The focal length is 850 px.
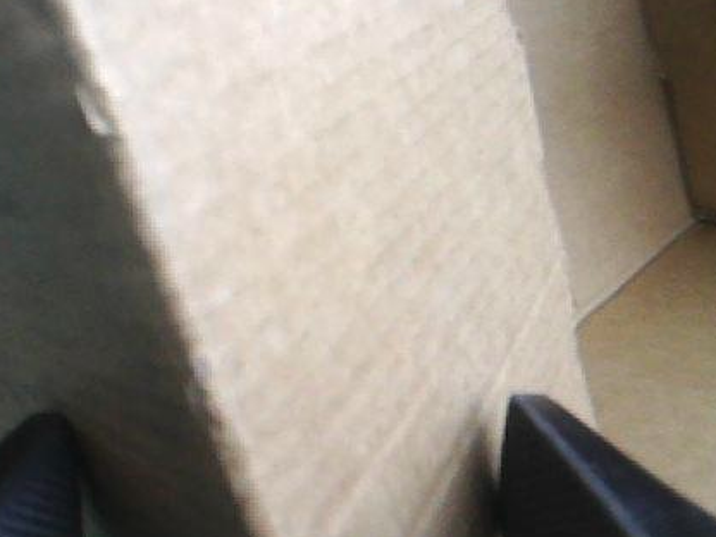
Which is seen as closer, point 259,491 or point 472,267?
point 259,491

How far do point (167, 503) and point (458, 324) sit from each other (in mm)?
52

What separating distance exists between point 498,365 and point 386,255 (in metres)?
0.04

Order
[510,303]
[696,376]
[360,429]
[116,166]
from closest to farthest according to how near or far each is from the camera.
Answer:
[116,166], [360,429], [510,303], [696,376]

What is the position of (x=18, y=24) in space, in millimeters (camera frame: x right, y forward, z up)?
(-31, 74, 22)

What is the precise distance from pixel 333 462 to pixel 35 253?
0.135ft

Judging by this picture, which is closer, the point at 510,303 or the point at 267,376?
the point at 267,376

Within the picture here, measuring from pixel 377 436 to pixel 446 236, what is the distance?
1.42 inches

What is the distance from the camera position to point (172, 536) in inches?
4.06

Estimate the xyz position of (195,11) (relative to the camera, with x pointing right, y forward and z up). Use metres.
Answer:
(-0.016, 0.083, 0.026)

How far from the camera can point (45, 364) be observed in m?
0.11

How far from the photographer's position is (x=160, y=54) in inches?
3.11

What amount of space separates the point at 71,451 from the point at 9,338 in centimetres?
1.8

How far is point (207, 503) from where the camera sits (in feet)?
0.30

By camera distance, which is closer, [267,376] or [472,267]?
[267,376]

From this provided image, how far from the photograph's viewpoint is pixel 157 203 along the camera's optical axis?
7.7 cm

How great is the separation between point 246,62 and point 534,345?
8.7 cm

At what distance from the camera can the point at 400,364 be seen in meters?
0.11

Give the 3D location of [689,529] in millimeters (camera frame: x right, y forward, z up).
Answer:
(31, 86, -25)

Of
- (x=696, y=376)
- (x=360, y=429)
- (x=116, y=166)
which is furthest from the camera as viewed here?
(x=696, y=376)

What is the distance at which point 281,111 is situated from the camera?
9.5 centimetres

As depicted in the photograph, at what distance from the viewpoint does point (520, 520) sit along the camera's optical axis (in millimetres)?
114

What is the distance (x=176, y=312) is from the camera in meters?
0.08
